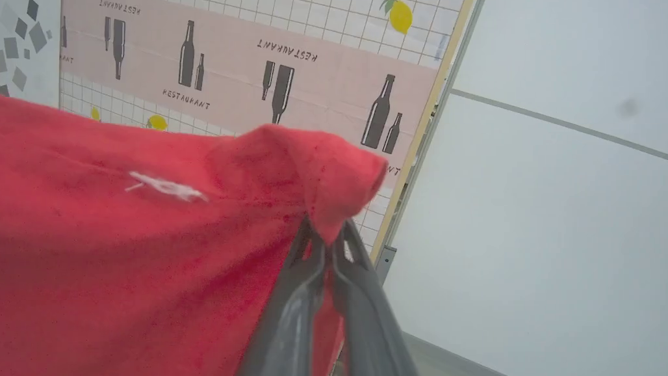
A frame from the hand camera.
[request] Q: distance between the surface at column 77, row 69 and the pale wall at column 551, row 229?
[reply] Approximately 1593 millimetres.
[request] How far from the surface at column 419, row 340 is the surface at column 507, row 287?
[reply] Approximately 348 millimetres.
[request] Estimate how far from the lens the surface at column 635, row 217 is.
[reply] Approximately 853 millimetres.
